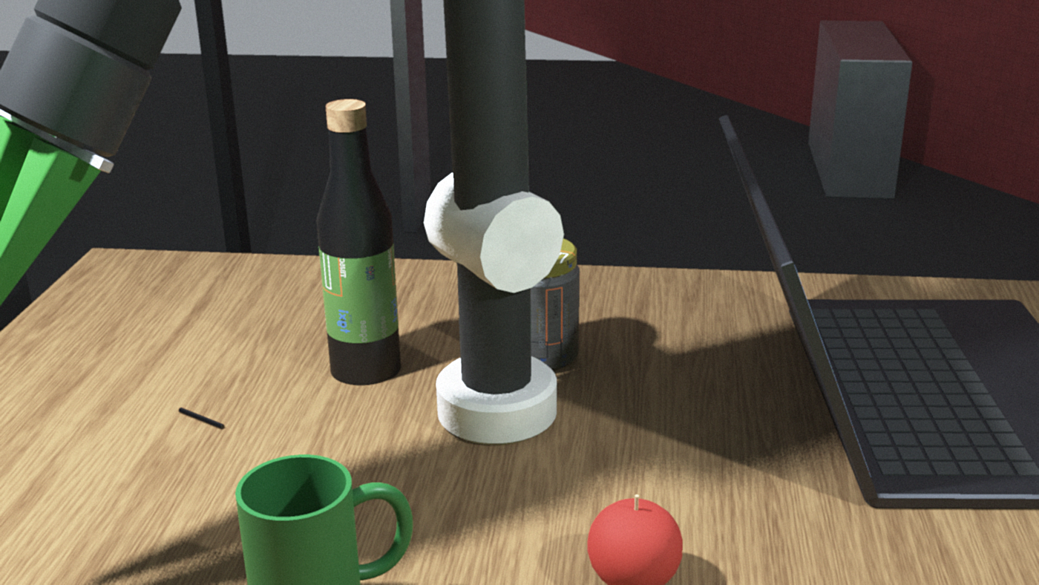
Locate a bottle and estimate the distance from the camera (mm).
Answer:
[357, 257], 938 mm

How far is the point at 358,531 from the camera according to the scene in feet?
2.653

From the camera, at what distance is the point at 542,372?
3.061 ft

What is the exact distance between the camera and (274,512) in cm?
72.5

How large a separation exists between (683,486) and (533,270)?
18.8cm

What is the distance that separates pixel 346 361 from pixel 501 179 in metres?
0.240

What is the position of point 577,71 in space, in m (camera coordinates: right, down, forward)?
(0.248, -0.951, 5.126)

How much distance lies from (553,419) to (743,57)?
390.2cm

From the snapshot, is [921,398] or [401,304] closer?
[921,398]

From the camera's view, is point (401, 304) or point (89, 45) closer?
point (89, 45)

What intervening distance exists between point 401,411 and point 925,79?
337.8 cm

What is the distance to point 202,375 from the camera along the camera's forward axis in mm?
1007

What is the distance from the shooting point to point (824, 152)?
3811 millimetres

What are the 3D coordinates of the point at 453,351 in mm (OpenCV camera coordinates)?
(-58, 52, 1040)

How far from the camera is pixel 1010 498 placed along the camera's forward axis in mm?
816

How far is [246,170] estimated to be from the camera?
402.8 centimetres

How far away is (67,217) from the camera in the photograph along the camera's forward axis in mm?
3654

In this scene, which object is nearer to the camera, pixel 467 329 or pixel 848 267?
pixel 467 329
